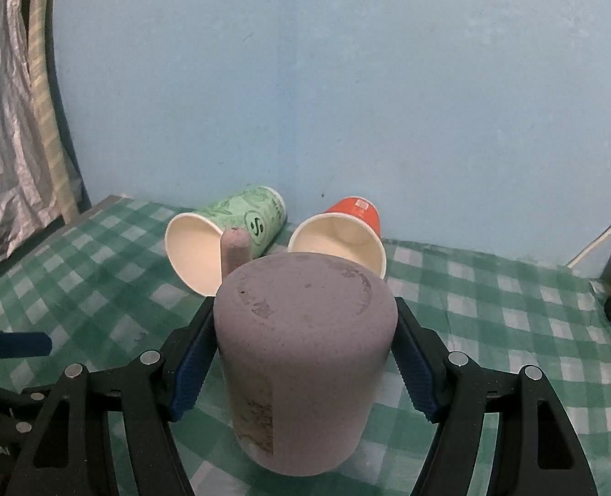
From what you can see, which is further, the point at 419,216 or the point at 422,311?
the point at 419,216

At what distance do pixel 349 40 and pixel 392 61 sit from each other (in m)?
0.050

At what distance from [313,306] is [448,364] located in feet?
0.157

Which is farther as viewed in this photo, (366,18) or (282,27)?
(282,27)

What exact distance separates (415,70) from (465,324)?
10.09 inches

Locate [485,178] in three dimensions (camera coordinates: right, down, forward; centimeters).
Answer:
(20.5, -7.6, 26.5)

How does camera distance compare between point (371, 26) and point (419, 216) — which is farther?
point (419, 216)

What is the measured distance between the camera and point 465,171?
0.886 feet

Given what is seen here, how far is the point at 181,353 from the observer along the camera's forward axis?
0.251 ft

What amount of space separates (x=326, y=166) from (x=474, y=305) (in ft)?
0.743

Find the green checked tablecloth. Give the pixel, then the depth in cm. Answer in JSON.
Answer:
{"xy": [497, 300], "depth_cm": 25.5}

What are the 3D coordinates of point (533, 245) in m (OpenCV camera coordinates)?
(0.300, 0.002, 0.284)

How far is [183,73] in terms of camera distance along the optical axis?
0.963 feet

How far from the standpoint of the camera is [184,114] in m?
0.327

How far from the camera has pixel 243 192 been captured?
296mm

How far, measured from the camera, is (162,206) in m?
0.402

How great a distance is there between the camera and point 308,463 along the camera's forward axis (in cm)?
9.8

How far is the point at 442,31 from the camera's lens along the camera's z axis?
0.194 m

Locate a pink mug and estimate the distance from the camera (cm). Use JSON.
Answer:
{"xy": [301, 345], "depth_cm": 7.9}
